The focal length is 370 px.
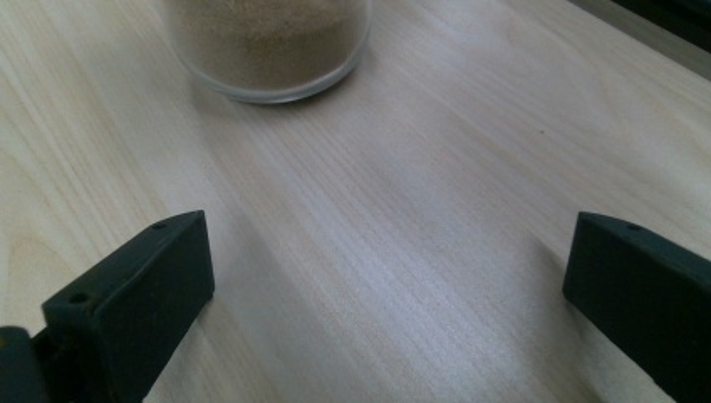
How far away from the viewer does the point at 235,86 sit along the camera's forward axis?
16.0 centimetres

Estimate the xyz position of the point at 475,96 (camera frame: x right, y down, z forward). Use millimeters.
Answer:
(58, -50, 176)

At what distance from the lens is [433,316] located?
0.129 metres

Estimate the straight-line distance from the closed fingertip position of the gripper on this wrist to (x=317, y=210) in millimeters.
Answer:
42

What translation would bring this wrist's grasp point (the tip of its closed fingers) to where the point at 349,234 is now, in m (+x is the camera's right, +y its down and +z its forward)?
(-0.011, 0.006, 0.030)

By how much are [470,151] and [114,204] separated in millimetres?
150

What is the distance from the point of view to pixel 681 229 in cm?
14.6

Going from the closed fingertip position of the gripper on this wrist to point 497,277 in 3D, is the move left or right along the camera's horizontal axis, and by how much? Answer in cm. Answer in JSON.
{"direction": "right", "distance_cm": 4.4}

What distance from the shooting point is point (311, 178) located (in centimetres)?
15.3

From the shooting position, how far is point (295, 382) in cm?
11.9

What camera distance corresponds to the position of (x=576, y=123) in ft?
0.555

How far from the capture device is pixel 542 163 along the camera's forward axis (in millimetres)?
159

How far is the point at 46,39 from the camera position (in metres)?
0.187

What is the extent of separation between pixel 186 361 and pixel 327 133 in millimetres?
104

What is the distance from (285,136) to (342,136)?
25 millimetres

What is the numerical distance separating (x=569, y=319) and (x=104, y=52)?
9.48 inches

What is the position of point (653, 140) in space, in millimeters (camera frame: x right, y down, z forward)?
(137, -28, 166)

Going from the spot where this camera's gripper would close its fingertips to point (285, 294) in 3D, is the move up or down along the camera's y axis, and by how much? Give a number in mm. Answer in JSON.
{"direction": "down", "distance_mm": 27}

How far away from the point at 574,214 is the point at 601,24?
0.412 ft

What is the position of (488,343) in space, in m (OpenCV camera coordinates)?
(0.046, 0.049, 0.126)

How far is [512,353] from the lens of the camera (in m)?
0.124

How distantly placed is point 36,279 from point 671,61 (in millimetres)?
305
